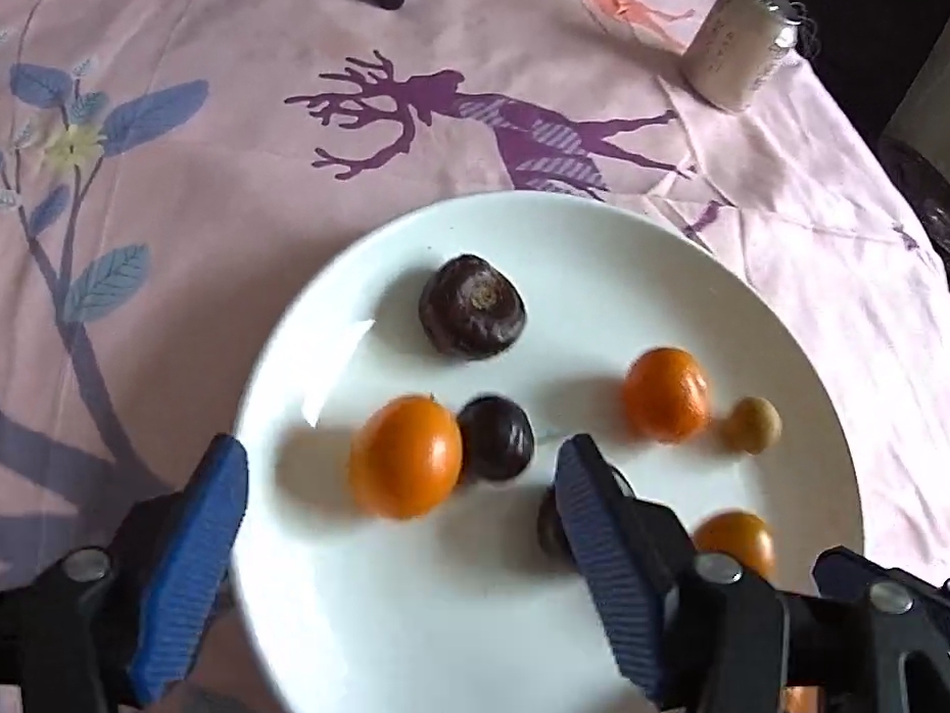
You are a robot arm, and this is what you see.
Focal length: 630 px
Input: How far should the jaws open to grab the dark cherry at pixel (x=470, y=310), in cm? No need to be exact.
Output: about 4 centimetres
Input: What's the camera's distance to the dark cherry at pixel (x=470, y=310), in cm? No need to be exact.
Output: about 23 centimetres
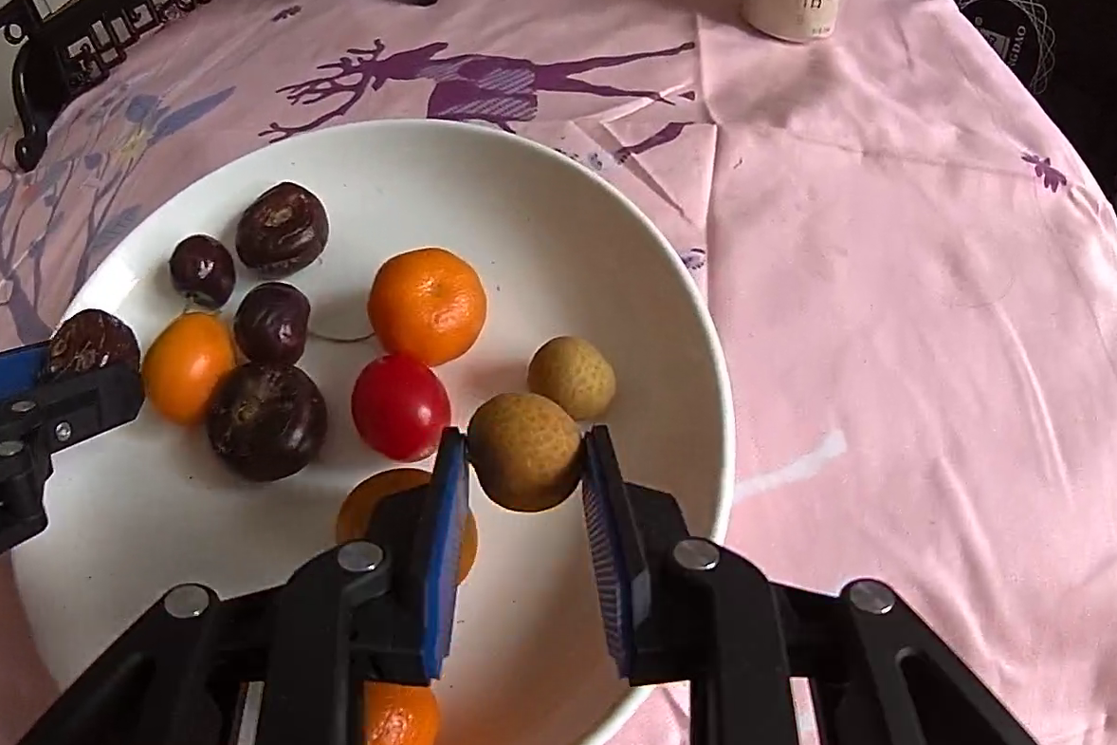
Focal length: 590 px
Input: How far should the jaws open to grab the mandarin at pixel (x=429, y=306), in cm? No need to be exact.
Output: about 4 centimetres
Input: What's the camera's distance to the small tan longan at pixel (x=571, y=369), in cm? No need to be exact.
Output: about 16 centimetres
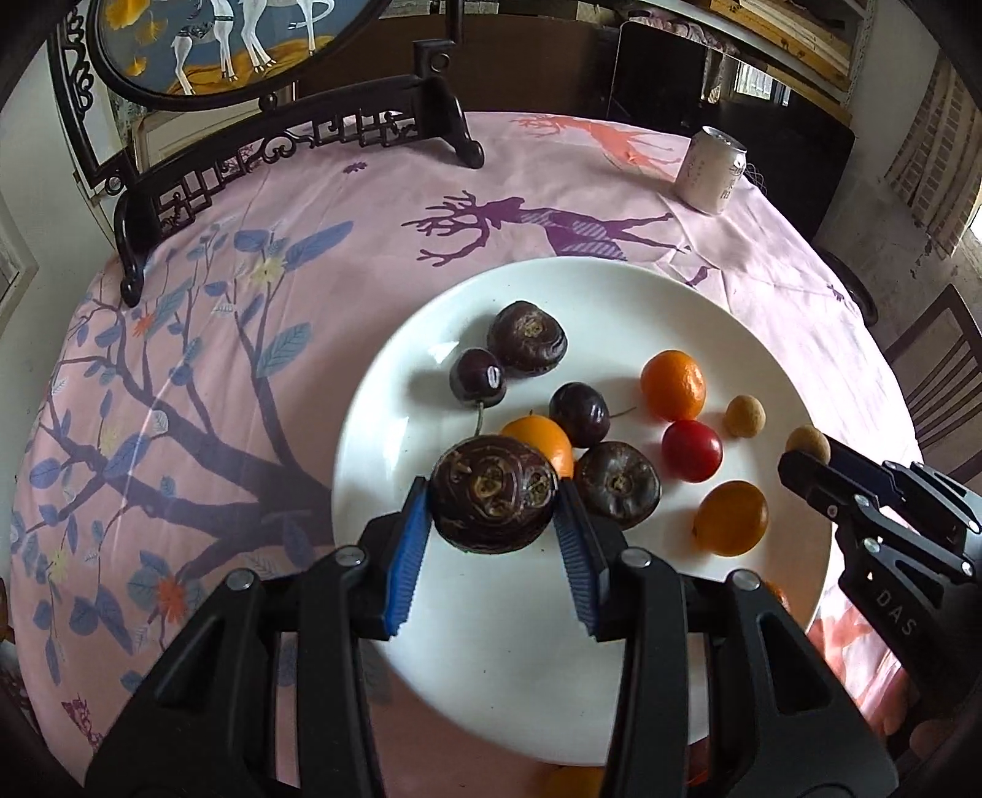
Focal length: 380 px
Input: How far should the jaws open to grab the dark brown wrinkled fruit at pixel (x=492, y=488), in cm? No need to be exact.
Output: about 4 centimetres
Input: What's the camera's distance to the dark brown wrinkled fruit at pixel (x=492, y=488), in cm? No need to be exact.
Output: about 11 centimetres
